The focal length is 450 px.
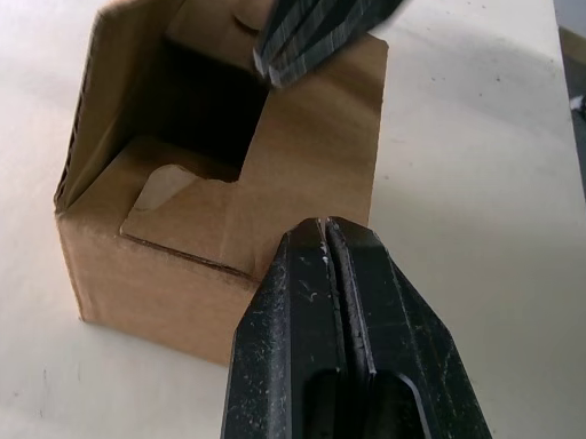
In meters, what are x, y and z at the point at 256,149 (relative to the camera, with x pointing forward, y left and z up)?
(0.112, 0.009, 0.018)

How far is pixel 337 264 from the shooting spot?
78mm

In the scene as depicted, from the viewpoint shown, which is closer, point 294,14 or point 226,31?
point 294,14

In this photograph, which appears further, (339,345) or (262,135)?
(262,135)

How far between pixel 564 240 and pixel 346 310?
0.202 m

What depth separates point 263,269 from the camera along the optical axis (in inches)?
3.61

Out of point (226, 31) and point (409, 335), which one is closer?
point (409, 335)

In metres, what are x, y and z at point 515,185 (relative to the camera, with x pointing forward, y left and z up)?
(0.235, -0.116, 0.018)

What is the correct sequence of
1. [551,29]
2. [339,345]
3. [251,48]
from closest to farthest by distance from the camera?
[339,345] → [251,48] → [551,29]

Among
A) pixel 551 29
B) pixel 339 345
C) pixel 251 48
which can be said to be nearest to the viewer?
pixel 339 345

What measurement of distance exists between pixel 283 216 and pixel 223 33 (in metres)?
0.060

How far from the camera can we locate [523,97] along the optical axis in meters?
0.280

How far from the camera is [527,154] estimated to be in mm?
250

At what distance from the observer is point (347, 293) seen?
68 mm

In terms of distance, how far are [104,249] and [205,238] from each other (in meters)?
0.024

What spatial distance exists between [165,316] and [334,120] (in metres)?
0.071

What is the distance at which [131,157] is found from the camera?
0.103 metres

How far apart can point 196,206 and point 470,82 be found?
233 millimetres

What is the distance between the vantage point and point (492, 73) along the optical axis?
28.4cm

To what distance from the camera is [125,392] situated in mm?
137

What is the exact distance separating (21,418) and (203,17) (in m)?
0.126

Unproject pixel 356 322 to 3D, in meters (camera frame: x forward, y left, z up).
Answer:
(0.063, -0.009, -0.014)

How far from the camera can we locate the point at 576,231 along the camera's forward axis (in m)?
0.229
